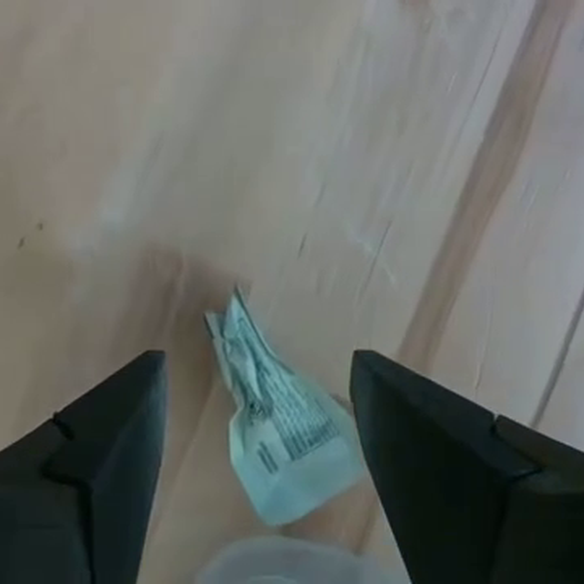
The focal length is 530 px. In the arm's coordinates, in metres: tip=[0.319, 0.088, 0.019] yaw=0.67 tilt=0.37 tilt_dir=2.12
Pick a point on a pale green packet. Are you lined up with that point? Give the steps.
Pale green packet: at (297, 464)
Spot straight below the gripper: (257, 363)
Gap right in the image ≈ 0.010 m
Gap up in the image ≈ -0.027 m
Image right, in the arm's axes = (cos(yaw), sin(yaw)) = (cos(0.67), sin(0.67)) = (0.784, 0.621)
Image up, in the arm's axes = (-sin(yaw), cos(yaw)) = (-0.621, 0.784)
Move = gap right * image right + gap up * image up = 0.010 * (0.784, 0.621) + (-0.027) * (-0.621, 0.784) = (0.025, -0.015) m
New position = tip + move = (0.319, 0.088) + (0.025, -0.015) = (0.344, 0.073) m
Distance to move = sqrt(0.025^2 + (-0.015)^2) = 0.029 m
Lined up (within 0.02 m)? 0.029 >= 0.02, so no
